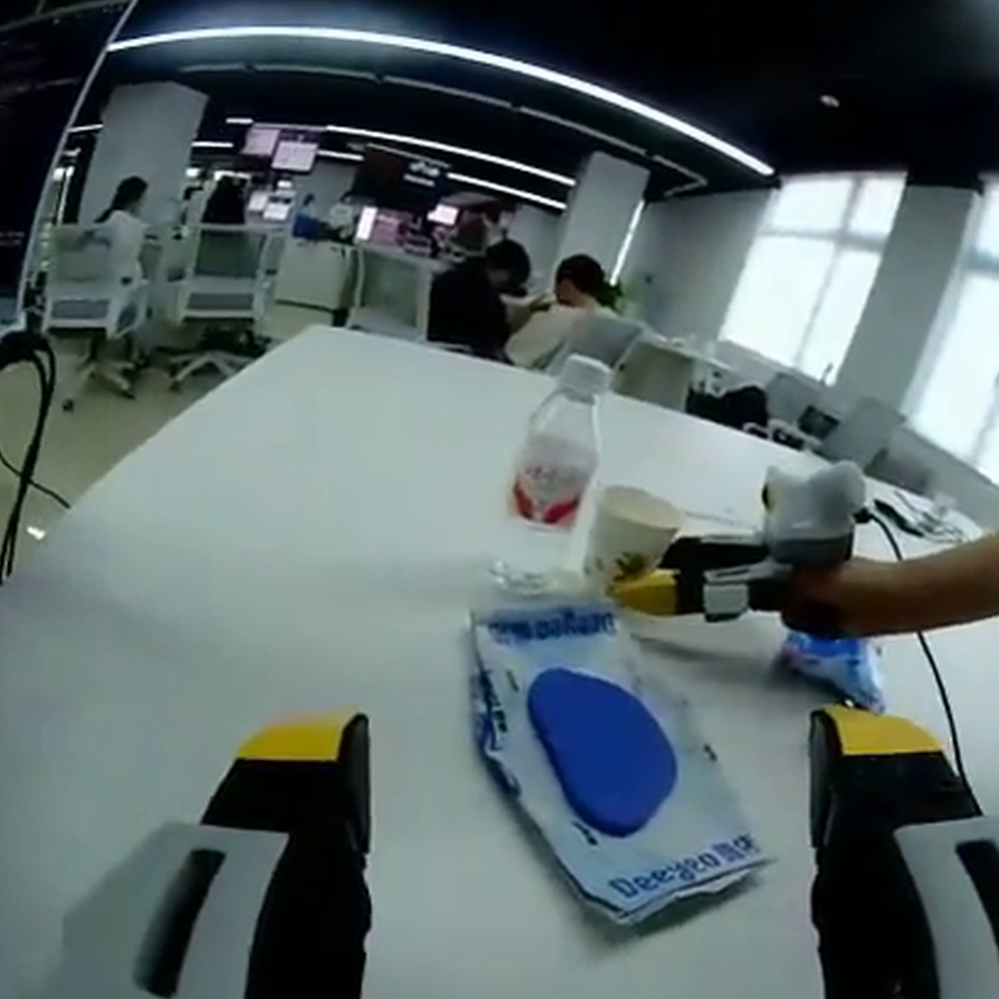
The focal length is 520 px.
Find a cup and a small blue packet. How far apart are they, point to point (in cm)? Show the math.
Cup: at (626, 528), depth ~ 37.7 cm
Small blue packet: at (829, 668), depth ~ 37.6 cm
Difference in the image plane ~ 20.9 cm
Depth difference = 37.7 - 37.6 = 0.1 cm
Total distance = sqrt(difference in the image plane**2 + depth difference**2) = sqrt(20.9**2 + 0.1**2) = 20.9 cm
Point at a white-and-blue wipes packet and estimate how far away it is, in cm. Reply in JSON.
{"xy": [690, 846], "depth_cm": 21.3}
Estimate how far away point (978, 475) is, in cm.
204.1
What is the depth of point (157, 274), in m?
2.053
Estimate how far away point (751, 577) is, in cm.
35.7
